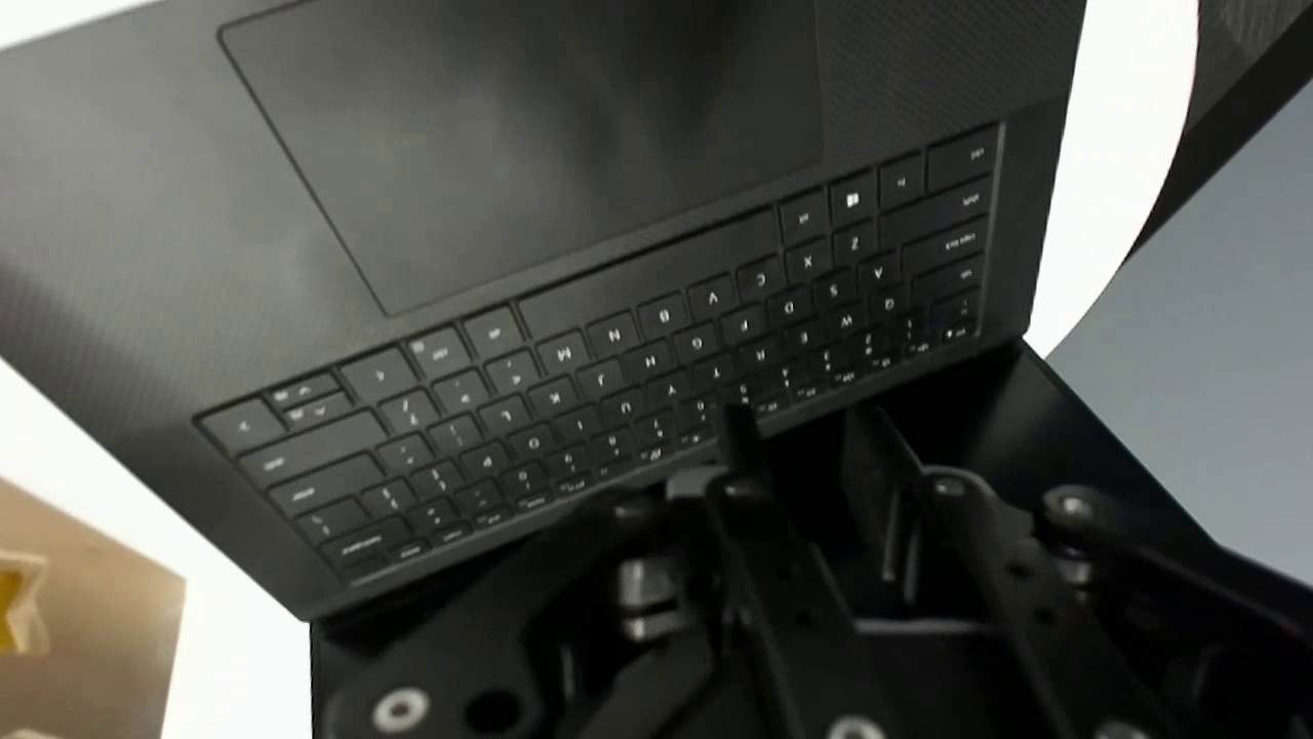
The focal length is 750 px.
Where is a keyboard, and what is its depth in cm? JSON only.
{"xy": [458, 429], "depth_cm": 27.5}
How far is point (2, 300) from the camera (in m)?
0.199
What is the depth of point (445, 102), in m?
0.202
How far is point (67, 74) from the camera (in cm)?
17.3
